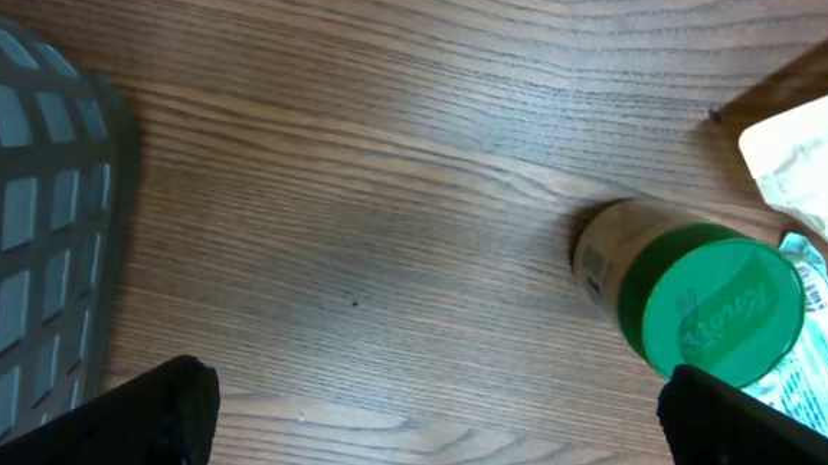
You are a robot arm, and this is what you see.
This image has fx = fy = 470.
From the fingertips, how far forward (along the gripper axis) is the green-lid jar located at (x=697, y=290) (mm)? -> About 78 mm along the axis.
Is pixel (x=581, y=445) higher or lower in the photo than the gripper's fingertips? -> In the photo, pixel (x=581, y=445) appears lower than the gripper's fingertips.
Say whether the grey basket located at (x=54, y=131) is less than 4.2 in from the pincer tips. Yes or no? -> no
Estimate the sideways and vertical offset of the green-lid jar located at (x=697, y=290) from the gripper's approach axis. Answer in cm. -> Shift 10.1 cm right and 3.1 cm down.
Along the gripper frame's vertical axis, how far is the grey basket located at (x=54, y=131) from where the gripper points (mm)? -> Shift 30 mm up.
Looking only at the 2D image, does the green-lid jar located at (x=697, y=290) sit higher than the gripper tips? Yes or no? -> Yes.
